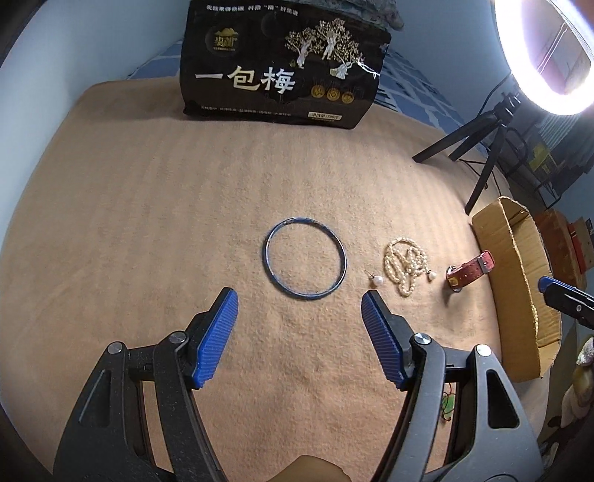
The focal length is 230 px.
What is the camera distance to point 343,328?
164 mm

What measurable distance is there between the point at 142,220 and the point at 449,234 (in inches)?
13.26

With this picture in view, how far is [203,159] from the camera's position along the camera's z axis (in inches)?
8.18

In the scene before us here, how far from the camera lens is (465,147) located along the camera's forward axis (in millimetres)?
309

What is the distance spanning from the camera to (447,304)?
0.196 m

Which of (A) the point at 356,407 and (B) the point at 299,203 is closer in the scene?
(A) the point at 356,407

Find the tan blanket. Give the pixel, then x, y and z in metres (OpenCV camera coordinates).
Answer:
(149, 223), at (-0.126, -0.009, 0.164)

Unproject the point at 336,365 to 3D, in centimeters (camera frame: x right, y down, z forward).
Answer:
(2.9, 9.8, 14.9)

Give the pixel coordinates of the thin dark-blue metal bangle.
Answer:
(304, 258)

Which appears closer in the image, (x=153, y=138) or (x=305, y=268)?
(x=305, y=268)

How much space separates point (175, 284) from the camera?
149 mm

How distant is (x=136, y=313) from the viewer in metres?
0.130

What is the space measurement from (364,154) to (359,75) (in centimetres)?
10.4

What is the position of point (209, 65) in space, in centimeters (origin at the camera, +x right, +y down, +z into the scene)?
(-9.3, -17.7, 18.0)

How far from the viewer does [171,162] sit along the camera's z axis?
197 millimetres

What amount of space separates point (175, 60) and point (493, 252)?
0.712 meters

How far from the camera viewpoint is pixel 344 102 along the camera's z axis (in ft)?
0.814

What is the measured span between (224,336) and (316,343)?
0.281ft

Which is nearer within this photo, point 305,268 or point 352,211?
point 305,268
